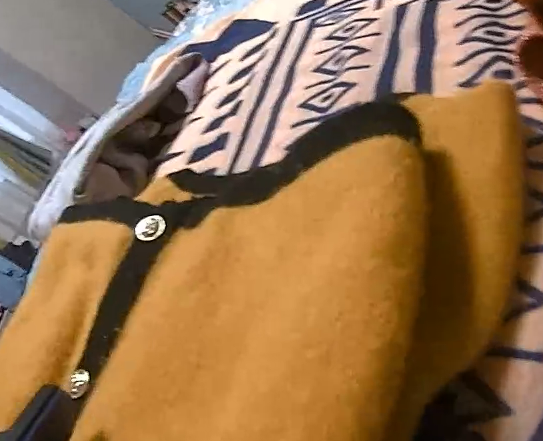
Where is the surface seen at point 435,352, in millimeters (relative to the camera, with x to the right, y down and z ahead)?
(43, 32, 96)

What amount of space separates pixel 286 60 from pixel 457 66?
0.148 m

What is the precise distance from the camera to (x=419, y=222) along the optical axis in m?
0.098

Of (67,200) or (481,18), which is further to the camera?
(67,200)

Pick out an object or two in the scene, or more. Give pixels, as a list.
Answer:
- cardigan (248, 325)

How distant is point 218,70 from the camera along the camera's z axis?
39.6cm

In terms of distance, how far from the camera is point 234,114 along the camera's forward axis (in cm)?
29.9

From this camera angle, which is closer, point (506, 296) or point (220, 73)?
point (506, 296)

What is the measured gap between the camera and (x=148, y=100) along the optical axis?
384 mm

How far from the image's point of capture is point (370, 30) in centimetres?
23.8

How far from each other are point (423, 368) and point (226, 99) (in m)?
0.291

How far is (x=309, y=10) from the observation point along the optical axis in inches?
12.46

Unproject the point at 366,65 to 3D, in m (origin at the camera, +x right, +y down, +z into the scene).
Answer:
(0.055, -0.090, 0.220)

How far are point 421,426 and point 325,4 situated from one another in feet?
1.022

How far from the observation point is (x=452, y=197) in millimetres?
112

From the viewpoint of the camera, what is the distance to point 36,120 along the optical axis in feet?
8.402

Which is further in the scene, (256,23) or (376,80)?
(256,23)

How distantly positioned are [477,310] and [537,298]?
2.4 cm
